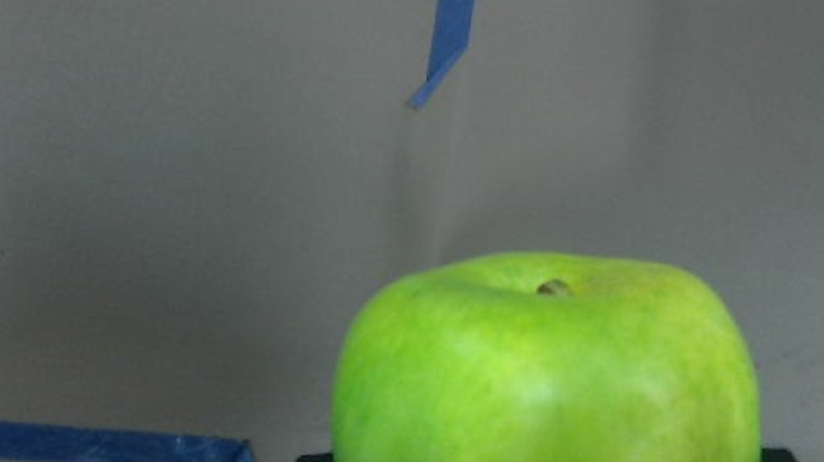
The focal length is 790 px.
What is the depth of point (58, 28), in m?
0.197
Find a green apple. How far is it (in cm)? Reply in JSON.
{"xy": [546, 422], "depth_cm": 13.0}
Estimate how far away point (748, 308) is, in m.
0.234
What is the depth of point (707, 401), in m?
0.143
